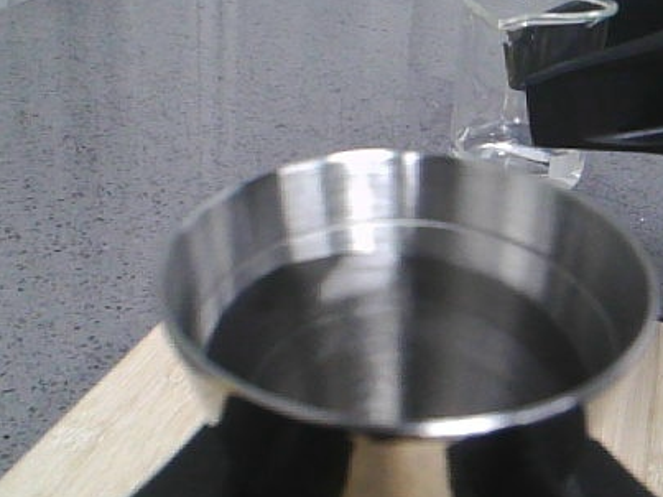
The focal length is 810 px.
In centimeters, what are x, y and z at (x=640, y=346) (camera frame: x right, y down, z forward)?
(3.1, 1.0, 8.0)

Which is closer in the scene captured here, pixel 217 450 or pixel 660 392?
pixel 217 450

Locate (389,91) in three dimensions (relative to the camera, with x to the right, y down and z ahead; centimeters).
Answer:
(4.1, -11.1, 56.6)

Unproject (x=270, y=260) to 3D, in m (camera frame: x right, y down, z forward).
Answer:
(-0.008, 0.002, 0.115)

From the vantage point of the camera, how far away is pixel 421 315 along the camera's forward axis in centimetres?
11.6

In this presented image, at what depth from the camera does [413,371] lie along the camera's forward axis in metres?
0.113

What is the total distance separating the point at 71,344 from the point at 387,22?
46.4 cm

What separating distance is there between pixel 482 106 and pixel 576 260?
153 mm

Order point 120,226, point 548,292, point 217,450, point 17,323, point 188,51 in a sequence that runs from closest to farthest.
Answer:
point 217,450
point 548,292
point 17,323
point 120,226
point 188,51

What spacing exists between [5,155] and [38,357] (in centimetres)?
16.5

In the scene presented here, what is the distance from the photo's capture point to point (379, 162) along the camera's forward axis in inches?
4.70

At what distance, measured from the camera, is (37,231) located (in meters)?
0.384

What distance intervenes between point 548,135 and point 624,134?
2.2cm

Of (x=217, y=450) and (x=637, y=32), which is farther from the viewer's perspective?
(x=637, y=32)

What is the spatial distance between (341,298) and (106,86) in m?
0.448

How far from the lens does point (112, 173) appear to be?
1.426 feet

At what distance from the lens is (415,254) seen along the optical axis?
12.0 centimetres

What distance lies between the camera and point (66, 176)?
0.427 meters

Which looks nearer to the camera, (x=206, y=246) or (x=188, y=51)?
(x=206, y=246)

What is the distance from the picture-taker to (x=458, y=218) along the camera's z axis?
0.120 metres

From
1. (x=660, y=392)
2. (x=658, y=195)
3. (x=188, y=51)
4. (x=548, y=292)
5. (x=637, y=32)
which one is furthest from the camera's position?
(x=188, y=51)

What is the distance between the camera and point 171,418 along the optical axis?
272 mm

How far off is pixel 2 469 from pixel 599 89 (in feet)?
0.715
